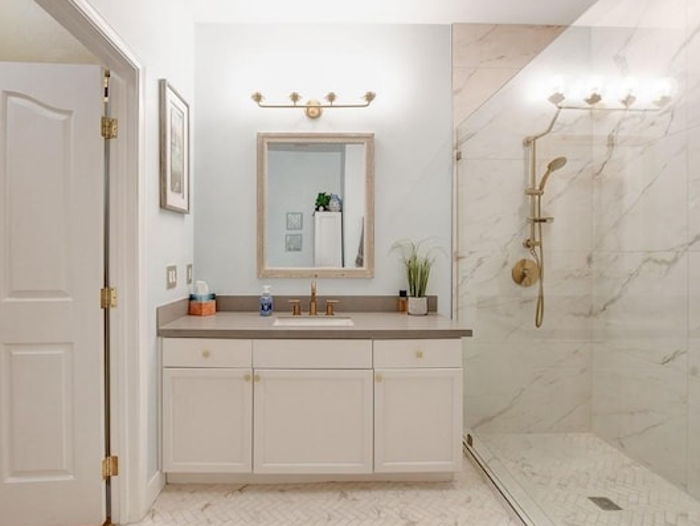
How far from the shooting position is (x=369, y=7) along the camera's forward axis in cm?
265

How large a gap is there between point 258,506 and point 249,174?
5.79ft

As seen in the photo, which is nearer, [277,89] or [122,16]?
[122,16]

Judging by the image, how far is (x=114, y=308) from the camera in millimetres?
1913

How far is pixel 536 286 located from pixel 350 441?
1083 millimetres

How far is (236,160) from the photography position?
281 centimetres

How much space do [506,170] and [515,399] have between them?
3.62 feet

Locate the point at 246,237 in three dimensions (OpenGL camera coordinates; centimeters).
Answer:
(-62, 15, -283)

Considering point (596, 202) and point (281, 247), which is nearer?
point (596, 202)

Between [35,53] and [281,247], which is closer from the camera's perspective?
[35,53]

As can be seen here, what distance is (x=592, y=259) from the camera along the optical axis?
172 centimetres

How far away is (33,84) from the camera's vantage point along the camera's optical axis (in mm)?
1819

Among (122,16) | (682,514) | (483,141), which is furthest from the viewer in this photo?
(483,141)

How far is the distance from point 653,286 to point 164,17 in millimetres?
2314

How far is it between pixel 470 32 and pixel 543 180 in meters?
1.33

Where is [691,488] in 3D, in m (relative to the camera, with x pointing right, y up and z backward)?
(1.01, -0.67, -1.49)

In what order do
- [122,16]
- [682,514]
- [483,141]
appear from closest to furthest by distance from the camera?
[682,514] < [122,16] < [483,141]

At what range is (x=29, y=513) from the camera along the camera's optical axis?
184 centimetres

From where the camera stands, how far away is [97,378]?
1.89 m

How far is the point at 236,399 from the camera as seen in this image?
7.17 ft

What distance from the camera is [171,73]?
237 cm

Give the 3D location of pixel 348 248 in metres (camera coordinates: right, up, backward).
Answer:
(-0.01, 0.09, -2.84)

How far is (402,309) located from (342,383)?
763mm
